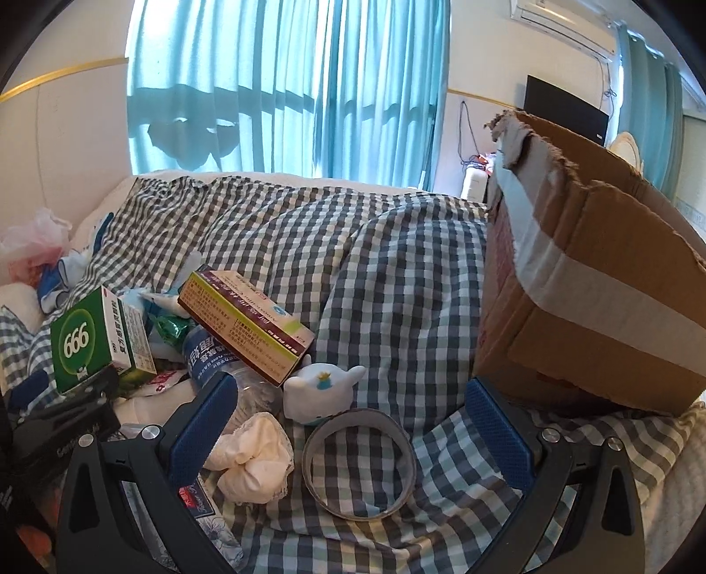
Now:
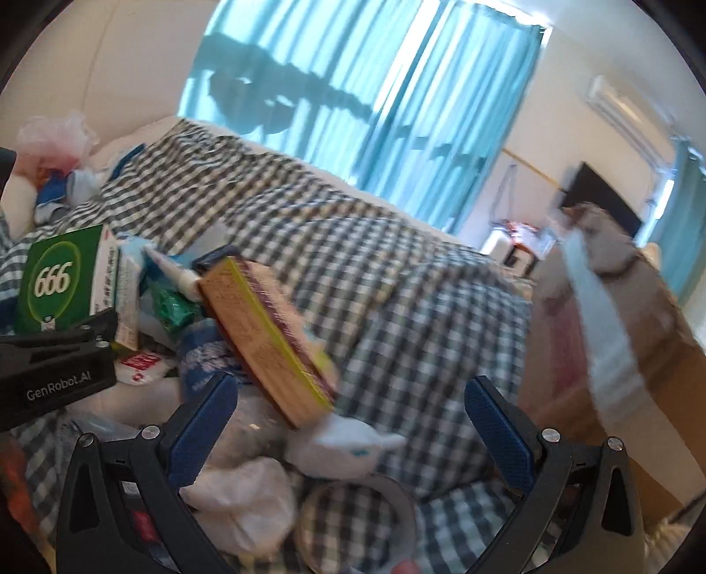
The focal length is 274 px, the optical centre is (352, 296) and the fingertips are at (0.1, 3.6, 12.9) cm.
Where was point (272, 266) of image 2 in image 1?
[242, 270]
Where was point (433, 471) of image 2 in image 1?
[423, 399]
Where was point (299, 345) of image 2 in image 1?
[269, 320]
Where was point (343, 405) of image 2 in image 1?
[320, 359]
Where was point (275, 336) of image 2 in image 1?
[242, 317]
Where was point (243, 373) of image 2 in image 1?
[230, 354]
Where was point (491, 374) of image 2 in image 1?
[453, 296]
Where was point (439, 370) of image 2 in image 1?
[401, 306]
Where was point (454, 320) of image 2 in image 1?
[406, 259]
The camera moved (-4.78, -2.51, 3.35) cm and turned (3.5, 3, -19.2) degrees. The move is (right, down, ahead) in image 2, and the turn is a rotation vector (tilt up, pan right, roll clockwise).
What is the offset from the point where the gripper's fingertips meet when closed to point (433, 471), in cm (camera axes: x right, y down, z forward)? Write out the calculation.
In image 1: (423, 399)
Lens distortion: too large to triangulate
Estimated depth ≈ 17.6 cm
Right of the camera ≈ 6.3 cm
Down from the camera ≈ 13.8 cm
Offset = (right, down, depth) - fingertips = (6.3, 13.8, 17.6) - (0.1, 3.6, 12.9) = (6.2, 10.2, 4.7) cm
Between the fingers? no
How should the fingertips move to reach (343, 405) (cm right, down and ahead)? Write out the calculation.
In image 1: (320, 359)
Lens distortion: small
Without the rotation = (320, 359) rotated by (-3.5, -3, 19.2) degrees = (283, 360)
Disparity in x = 283 - 343 = -60 px
Pixels from centre = 283 - 352 = -69 px
Depth = (focal length × move right - pixels from centre × move ahead) / disparity = (274 × (-4.78) - (-69) × 3.35) / (-60) = (-1309.72 - (-231.15)) / (-60) = -1078.57 / (-60) = 18.0 cm
Right of the camera ≈ -0.7 cm
Down from the camera ≈ 7.6 cm
Offset = (right, down, depth) - fingertips = (-0.7, 7.6, 18.0) - (0.1, 3.6, 12.9) = (-0.8, 4.0, 5.1) cm
Between the fingers? no
